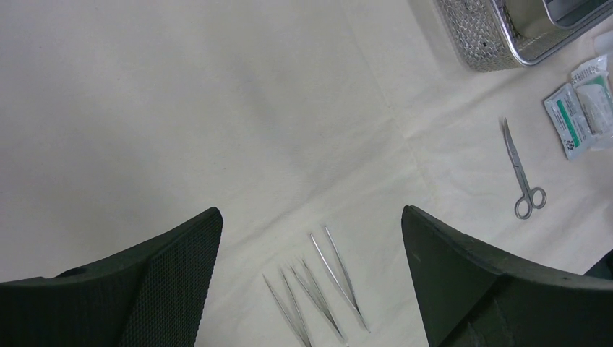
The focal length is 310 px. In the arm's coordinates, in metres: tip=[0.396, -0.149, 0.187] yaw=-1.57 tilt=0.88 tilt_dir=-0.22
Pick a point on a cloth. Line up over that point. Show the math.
Cloth: at (294, 112)
Going straight down, the gripper lands at: (269, 190)
Gap right in the picture ≈ 0.024 m
Gap up in the picture ≈ 0.078 m
Picture right, in the arm's axes = (cos(yaw), sin(yaw)) = (cos(-1.57), sin(-1.57)) = (0.001, -1.000)
Picture up, in the arm's axes = (-sin(yaw), cos(yaw)) = (1.000, 0.001)
Move = gap right * picture right + gap up * picture up = 0.024 * (0.001, -1.000) + 0.078 * (1.000, 0.001) = (0.078, -0.024) m
Target = tip + move = (0.396, -0.149) + (0.078, -0.024) = (0.474, -0.173) m
Distance to move = sqrt(0.078^2 + (-0.024)^2) = 0.082 m
Lined up before the move (within 0.02 m)? 0.082 >= 0.02, so no
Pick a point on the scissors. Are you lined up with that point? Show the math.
Scissors: at (528, 191)
Going straight down, the gripper lands at: (269, 190)
Gap right in the picture ≈ 0.335 m
Gap up in the picture ≈ -0.008 m
Picture right, in the arm's axes = (cos(yaw), sin(yaw)) = (cos(-1.57), sin(-1.57)) = (0.001, -1.000)
Picture up, in the arm's axes = (-sin(yaw), cos(yaw)) = (1.000, 0.001)
Move = gap right * picture right + gap up * picture up = 0.335 * (0.001, -1.000) + (-0.008) * (1.000, 0.001) = (-0.008, -0.335) m
Target = tip + move = (0.396, -0.149) + (-0.008, -0.335) = (0.388, -0.484) m
Distance to move = sqrt((-0.008)^2 + (-0.335)^2) = 0.335 m
Lined up (within 0.02 m)? 0.335 >= 0.02, so no
